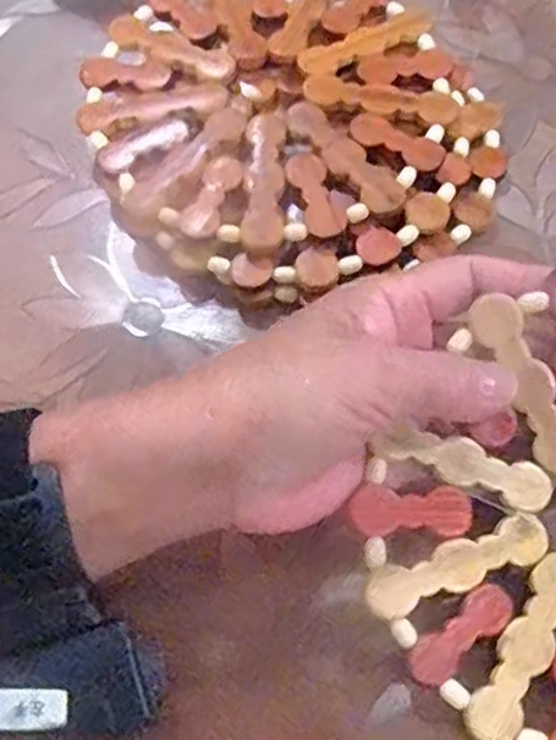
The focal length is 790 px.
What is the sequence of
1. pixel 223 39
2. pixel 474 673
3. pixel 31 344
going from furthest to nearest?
pixel 223 39
pixel 31 344
pixel 474 673

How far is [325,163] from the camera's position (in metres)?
0.336

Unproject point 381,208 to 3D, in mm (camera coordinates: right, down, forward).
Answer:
(43, -66, 329)

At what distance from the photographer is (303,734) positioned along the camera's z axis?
10.22 inches

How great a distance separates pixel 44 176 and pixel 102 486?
0.602 feet

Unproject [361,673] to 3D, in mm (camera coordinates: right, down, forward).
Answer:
(28, 104, 267)

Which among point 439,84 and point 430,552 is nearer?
point 430,552

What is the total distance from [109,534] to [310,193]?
0.164 m

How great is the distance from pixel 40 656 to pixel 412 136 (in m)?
0.250

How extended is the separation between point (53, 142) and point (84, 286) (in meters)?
0.077

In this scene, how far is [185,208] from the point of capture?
333mm

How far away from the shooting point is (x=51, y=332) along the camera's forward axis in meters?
0.331

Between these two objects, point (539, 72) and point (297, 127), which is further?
point (539, 72)

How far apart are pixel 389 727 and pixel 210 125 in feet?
0.827

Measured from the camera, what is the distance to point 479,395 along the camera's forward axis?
0.846 feet

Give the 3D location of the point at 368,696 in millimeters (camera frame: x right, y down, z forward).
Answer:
(31, 110, 264)

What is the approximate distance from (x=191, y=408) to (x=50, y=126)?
0.665 ft

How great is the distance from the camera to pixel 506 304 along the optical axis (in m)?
0.266

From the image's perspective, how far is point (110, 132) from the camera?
353mm

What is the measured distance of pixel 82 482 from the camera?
0.776 ft

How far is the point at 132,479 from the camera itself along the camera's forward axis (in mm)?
238

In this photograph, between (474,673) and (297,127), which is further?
(297,127)

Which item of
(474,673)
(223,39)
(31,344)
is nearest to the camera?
(474,673)
